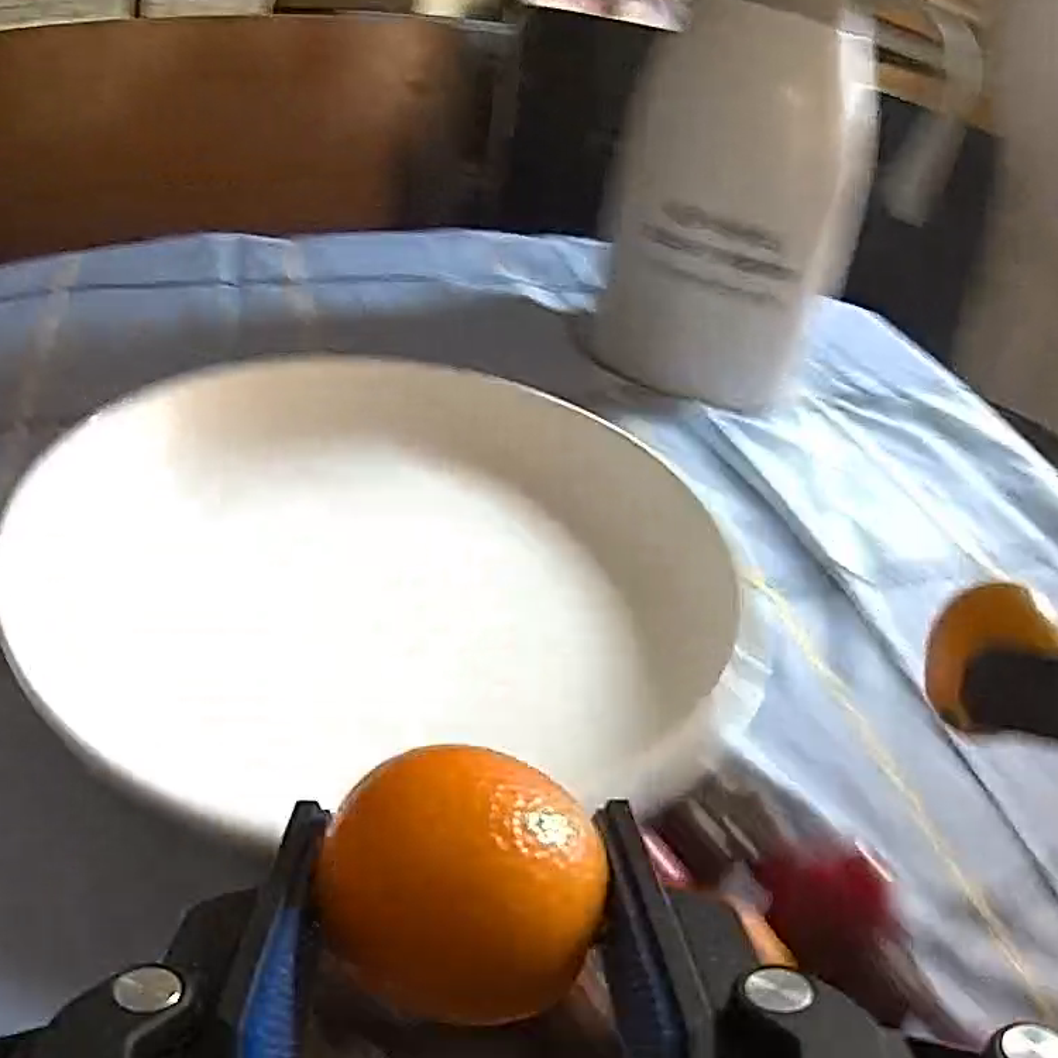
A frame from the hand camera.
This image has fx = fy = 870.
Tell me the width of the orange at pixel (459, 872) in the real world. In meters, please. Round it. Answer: 0.03 m.
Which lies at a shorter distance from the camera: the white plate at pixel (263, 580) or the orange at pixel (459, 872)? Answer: The orange.
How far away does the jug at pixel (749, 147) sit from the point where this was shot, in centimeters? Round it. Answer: 38 cm.
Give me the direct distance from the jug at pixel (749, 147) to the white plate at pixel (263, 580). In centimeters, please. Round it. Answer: 33 cm.
